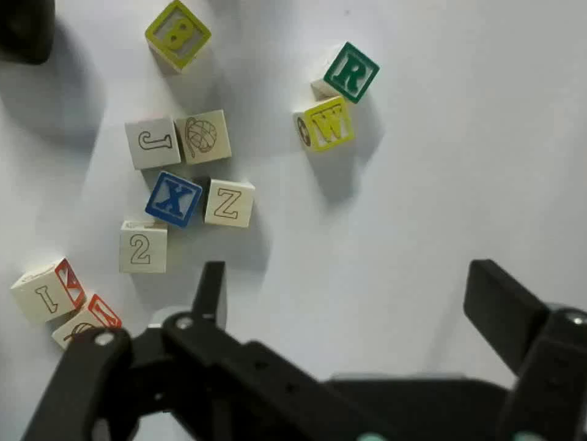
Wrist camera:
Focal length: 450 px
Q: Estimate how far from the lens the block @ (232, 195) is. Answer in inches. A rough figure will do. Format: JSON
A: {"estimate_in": 12}
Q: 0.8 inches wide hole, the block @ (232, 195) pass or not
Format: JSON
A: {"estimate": false}
